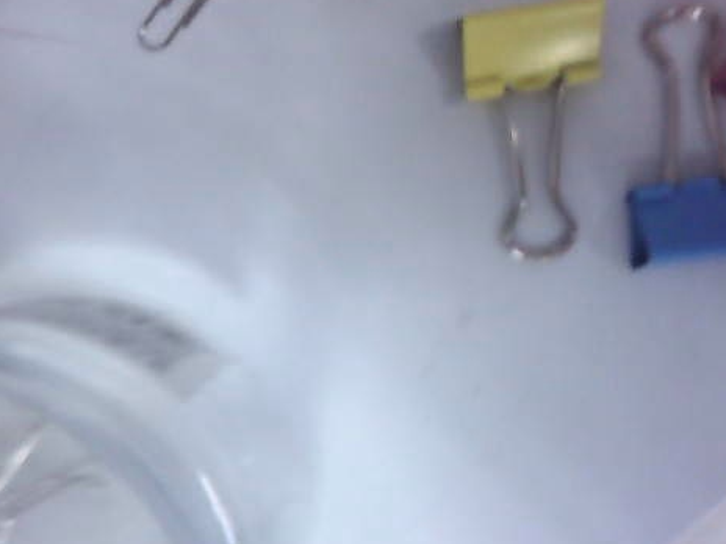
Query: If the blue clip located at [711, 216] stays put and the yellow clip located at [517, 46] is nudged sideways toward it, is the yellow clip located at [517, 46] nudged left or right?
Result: Right
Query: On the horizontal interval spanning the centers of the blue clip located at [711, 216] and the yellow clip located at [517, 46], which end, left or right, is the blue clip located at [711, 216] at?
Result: Right
